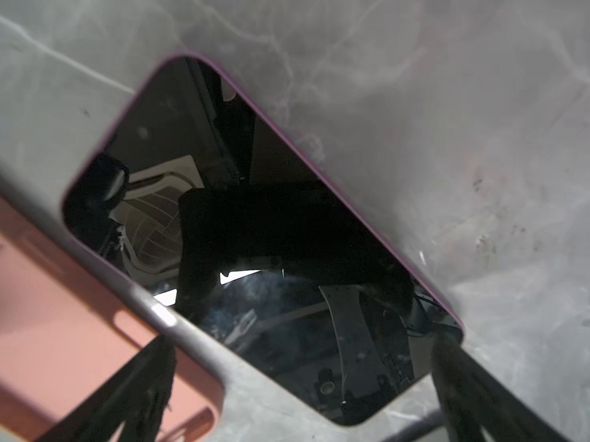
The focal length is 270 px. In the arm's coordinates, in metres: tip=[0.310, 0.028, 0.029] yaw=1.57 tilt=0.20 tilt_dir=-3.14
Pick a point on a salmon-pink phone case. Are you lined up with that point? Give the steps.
Salmon-pink phone case: pixel (15, 330)
Where the gripper would land: (295, 312)
Offset right in the image ≈ -0.113 m
Offset up in the image ≈ -0.005 m
Image right, in the arm's axes = (cos(yaw), sin(yaw)) = (cos(1.57), sin(1.57)) = (0.001, 1.000)
Image up, in the arm's axes = (-sin(yaw), cos(yaw)) = (-1.000, 0.001)
Move = offset right × image right + offset up × image up = -0.113 × (0.001, 1.000) + (-0.005) × (-1.000, 0.001) = (0.005, -0.113) m
New position = tip + move = (0.310, 0.028) + (0.005, -0.113) = (0.315, -0.085) m
Length of the move = √(0.005² + (-0.113)²) = 0.113 m
Lined up (within 0.02 m)? 0.113 ≥ 0.02, so no
